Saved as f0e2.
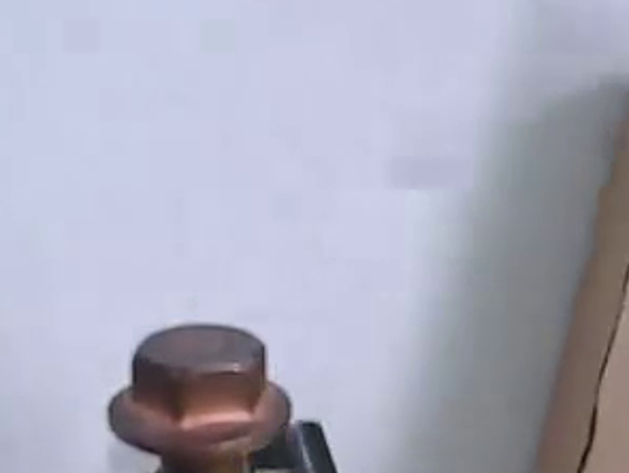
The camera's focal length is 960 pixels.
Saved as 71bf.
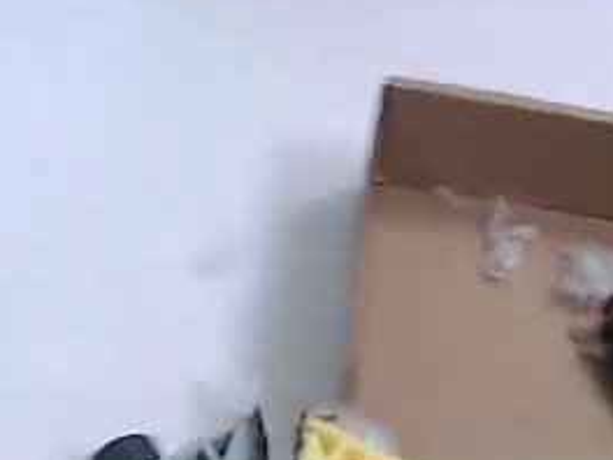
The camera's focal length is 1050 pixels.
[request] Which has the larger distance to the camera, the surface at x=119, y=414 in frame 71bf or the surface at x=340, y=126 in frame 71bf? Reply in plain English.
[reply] Checking the surface at x=119, y=414 in frame 71bf against the surface at x=340, y=126 in frame 71bf, the farther from the camera turns out to be the surface at x=340, y=126 in frame 71bf.
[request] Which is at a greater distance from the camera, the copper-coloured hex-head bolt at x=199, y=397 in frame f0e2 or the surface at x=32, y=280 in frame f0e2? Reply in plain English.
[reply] Between the copper-coloured hex-head bolt at x=199, y=397 in frame f0e2 and the surface at x=32, y=280 in frame f0e2, the one lying at greater depth is the surface at x=32, y=280 in frame f0e2.
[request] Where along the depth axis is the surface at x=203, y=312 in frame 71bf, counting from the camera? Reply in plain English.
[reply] The photo places the surface at x=203, y=312 in frame 71bf at a depth of 32.4 cm.
